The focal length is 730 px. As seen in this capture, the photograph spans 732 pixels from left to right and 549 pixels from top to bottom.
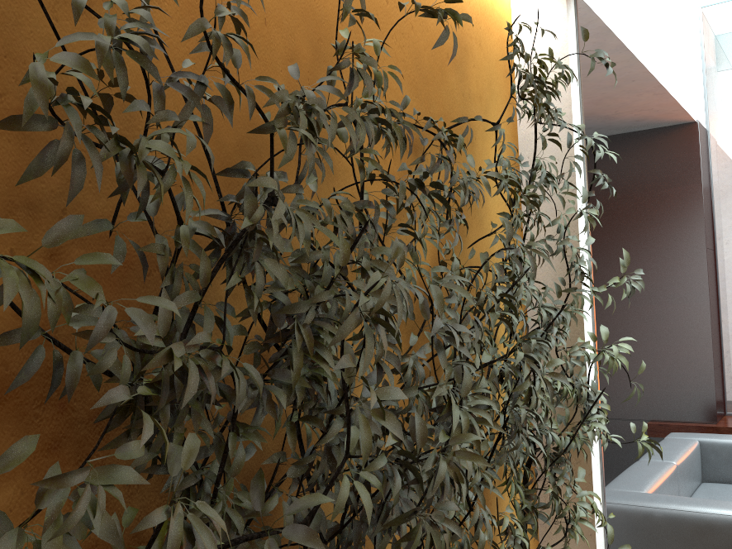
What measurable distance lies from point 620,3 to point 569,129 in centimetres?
151

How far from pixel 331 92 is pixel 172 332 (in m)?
0.55

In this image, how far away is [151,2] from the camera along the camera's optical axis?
1557 millimetres

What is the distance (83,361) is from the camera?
3.80 feet

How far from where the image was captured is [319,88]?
56.6 inches

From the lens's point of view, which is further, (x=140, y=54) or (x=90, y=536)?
(x=90, y=536)

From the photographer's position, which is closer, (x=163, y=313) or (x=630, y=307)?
(x=163, y=313)

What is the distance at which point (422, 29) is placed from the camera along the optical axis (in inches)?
101

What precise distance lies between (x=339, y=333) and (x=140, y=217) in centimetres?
46

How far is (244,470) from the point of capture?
1.70 m

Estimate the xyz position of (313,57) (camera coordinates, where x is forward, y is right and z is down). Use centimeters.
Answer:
(202, -14, -60)

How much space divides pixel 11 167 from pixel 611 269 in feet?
18.2

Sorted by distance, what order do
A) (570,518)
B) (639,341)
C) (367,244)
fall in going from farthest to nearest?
(639,341)
(570,518)
(367,244)

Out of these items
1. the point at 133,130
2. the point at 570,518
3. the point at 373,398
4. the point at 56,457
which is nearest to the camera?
the point at 373,398

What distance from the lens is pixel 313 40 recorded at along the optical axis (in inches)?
79.7

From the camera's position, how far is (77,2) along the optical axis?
1.18m

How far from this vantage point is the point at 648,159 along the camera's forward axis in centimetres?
598

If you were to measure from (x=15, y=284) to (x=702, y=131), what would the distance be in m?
6.09

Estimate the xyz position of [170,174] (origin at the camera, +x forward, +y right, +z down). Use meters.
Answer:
(1.20, -0.32, -0.16)

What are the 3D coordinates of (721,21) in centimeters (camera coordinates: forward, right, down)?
(612, 301, -214)

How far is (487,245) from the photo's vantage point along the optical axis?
9.52 feet

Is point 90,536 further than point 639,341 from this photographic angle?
No

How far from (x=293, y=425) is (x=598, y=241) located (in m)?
5.25
